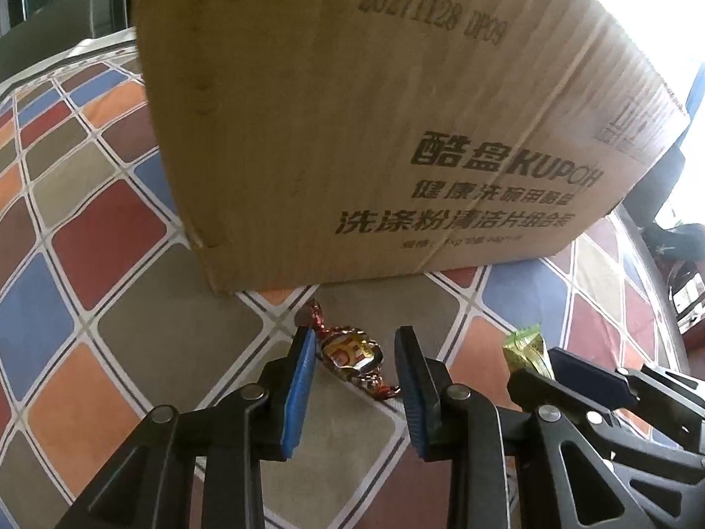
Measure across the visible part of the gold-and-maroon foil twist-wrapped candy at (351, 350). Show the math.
Actual size: about 2.1 cm
Endpoints: (337, 375), (364, 331)
Size in the image = sqrt((364 - 337)^2 + (375 - 331)^2) = 52 px
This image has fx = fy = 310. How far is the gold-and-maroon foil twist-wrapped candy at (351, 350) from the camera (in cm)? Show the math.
Distance from the camera = focal length * actual size / size in the image = 310 * 2.1 / 52 = 12.5 cm
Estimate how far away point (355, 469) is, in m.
0.109
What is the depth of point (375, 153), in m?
0.078
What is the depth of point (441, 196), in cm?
10.1
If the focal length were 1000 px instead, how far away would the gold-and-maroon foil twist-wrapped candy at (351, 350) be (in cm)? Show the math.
Distance from the camera = focal length * actual size / size in the image = 1000 * 2.1 / 52 = 40.4 cm
